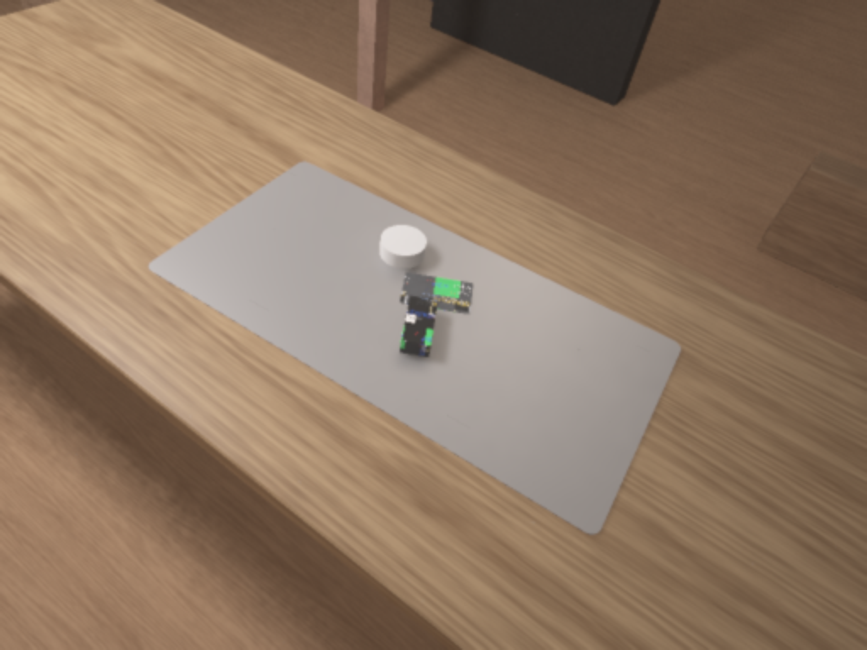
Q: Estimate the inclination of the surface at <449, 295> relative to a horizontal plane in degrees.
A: 0 deg
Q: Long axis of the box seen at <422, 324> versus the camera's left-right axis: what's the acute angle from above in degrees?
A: 83 deg
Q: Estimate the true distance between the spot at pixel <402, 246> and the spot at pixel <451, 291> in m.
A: 0.085 metres
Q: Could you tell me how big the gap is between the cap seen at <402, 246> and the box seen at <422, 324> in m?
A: 0.066 metres
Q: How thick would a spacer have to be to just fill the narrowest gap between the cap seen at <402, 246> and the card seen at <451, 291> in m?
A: 0.007 metres
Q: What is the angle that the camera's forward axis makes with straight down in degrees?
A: 42 deg
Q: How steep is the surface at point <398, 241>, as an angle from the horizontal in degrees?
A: 0 deg
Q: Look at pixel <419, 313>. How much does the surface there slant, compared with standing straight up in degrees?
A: 90 deg
